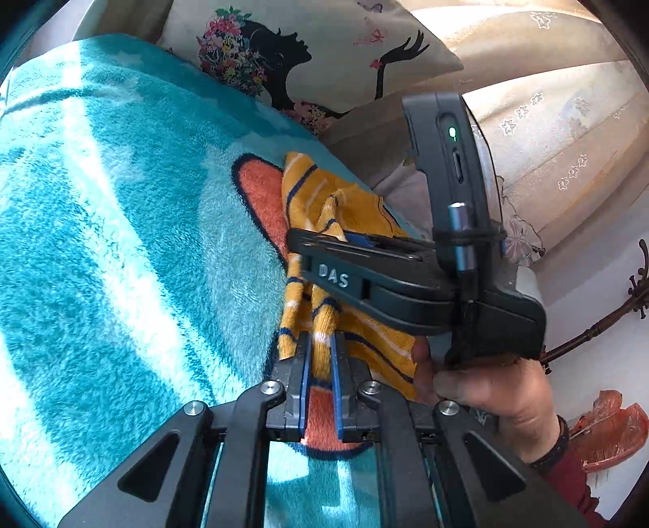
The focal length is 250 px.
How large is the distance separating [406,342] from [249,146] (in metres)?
0.23

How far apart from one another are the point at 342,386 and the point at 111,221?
15.1 cm

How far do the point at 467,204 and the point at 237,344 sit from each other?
13.7cm

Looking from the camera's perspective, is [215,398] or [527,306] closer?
[527,306]

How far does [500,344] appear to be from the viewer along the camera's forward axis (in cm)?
7.4

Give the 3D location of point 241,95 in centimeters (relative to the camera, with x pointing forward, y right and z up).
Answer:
(27.0, -11.3, 24.6)

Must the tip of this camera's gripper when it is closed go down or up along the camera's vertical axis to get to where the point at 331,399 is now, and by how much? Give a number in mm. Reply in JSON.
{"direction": "down", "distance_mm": 53}

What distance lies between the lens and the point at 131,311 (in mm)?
99

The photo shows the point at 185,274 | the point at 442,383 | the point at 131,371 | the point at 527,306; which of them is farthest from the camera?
the point at 185,274

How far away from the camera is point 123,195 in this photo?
117 millimetres

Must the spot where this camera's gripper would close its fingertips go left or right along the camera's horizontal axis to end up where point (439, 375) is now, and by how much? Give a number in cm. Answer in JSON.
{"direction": "right", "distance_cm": 6.1}

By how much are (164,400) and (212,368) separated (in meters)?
0.03

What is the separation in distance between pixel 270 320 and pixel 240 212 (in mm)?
89

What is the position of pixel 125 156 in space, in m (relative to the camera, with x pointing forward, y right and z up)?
(0.124, -0.144, 0.084)

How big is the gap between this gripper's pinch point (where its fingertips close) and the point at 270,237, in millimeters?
101

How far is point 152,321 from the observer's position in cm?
10.6

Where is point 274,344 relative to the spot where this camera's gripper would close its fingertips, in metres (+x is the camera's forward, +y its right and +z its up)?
(0.024, -0.031, -0.011)

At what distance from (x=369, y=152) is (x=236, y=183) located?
12.22 inches

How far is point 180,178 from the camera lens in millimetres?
156

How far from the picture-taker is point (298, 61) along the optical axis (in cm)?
22.0

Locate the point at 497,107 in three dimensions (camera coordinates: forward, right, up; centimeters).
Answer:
(28.9, 31.5, 29.6)

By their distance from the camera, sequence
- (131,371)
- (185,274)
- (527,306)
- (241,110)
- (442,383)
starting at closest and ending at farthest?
(527,306) → (131,371) → (442,383) → (185,274) → (241,110)

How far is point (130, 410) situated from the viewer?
76mm

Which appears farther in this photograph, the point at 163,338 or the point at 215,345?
the point at 215,345

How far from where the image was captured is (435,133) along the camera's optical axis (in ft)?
0.27

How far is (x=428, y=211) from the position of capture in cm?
44.1

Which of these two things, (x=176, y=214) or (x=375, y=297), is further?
(x=176, y=214)
